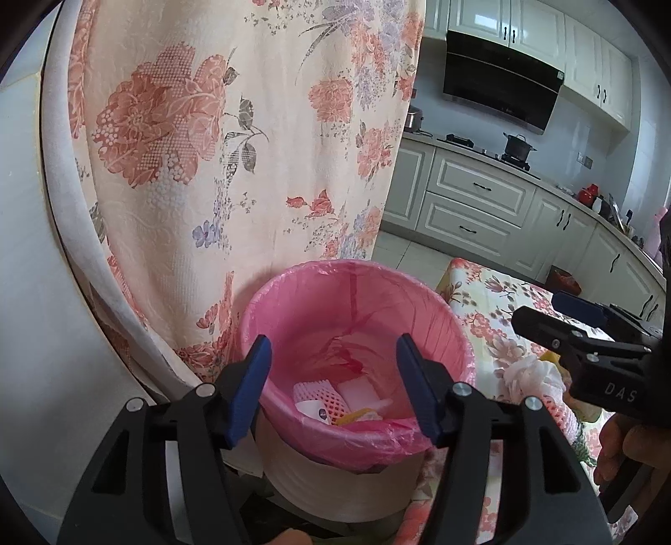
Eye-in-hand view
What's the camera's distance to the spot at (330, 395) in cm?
About 35.1 centimeters

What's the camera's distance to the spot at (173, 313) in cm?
About 17.2 centimeters

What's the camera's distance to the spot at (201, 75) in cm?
About 10.8 centimeters

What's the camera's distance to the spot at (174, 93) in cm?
About 10.3 centimeters

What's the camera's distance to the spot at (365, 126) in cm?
About 42.1 centimeters

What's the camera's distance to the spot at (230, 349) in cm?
About 23.8 centimeters

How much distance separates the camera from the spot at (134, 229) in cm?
About 13.2 centimeters

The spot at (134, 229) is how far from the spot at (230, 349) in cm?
About 15.2 centimeters

